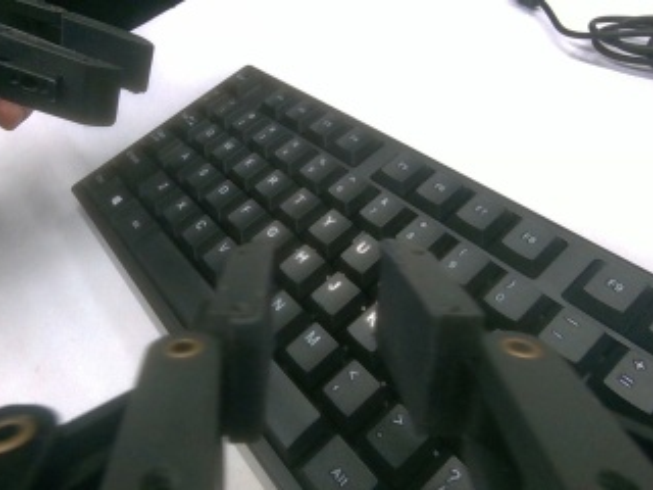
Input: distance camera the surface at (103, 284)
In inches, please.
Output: approximately 8.0in
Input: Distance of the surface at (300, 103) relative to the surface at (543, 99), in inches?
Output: approximately 4.8in
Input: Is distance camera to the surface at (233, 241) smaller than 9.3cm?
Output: no
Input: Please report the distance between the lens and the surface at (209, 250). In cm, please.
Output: approximately 18.2cm
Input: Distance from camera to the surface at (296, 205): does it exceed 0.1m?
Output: yes
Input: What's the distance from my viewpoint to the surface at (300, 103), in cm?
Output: approximately 22.6cm
